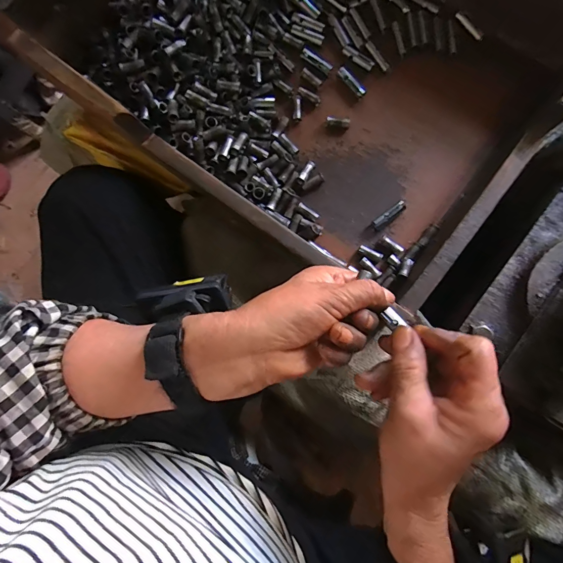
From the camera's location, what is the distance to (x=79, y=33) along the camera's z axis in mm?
401

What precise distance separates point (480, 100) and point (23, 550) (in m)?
0.506

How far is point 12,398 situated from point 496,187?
1.360ft

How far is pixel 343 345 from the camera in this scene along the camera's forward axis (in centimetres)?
24.3

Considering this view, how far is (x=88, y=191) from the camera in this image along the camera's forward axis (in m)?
0.374

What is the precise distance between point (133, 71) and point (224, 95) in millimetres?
93

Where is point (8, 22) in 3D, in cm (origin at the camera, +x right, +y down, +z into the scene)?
(-23.7, -22.4, 31.8)

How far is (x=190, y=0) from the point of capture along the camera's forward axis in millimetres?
361

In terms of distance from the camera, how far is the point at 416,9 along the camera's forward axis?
38.7 cm

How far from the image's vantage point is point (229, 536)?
0.938 ft

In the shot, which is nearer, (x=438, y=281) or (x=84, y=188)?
(x=438, y=281)

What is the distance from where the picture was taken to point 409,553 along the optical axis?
0.233m

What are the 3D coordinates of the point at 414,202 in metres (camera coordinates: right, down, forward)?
(0.142, -0.085, 0.392)

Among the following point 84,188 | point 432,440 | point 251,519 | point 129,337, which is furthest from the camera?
point 84,188

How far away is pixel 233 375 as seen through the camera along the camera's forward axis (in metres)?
0.242

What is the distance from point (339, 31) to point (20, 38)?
1.004 feet

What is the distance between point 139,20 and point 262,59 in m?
0.127

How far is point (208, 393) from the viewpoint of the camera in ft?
0.820

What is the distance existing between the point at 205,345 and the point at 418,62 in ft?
1.200

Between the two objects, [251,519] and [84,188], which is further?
[84,188]

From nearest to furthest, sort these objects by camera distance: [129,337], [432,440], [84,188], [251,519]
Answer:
[432,440] < [129,337] < [251,519] < [84,188]

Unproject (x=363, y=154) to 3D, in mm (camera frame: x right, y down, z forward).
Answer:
(90, -139, 400)
